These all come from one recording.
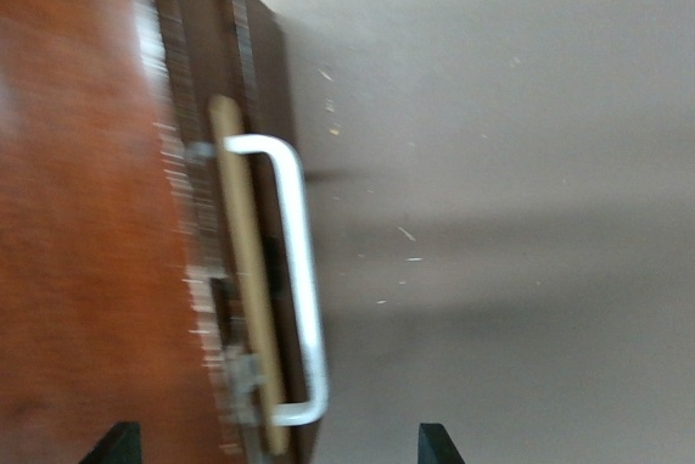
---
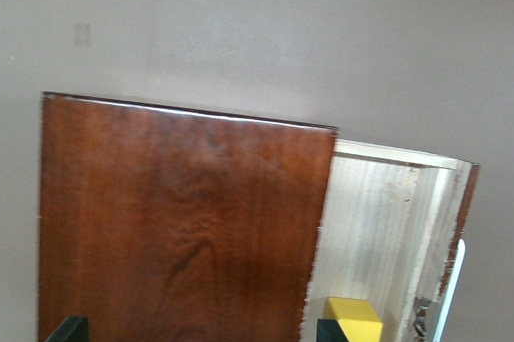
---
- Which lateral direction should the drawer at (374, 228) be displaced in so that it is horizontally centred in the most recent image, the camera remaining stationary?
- left
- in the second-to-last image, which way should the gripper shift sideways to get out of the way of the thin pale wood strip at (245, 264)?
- right
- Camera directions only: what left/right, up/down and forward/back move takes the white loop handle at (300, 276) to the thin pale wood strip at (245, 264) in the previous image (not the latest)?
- 2.8 cm left; 0.6 cm up; 0.3 cm back
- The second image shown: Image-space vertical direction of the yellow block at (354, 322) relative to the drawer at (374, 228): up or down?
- down
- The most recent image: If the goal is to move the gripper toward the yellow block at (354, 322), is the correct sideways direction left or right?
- right
